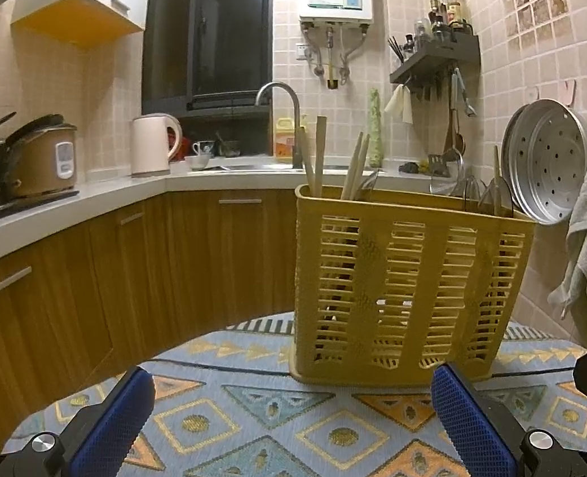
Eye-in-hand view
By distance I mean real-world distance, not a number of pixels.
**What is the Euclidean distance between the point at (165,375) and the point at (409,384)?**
8.0 inches

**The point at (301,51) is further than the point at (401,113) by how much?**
14.7 inches

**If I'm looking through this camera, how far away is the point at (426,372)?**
9.9 inches

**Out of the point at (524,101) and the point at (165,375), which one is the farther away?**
the point at (524,101)

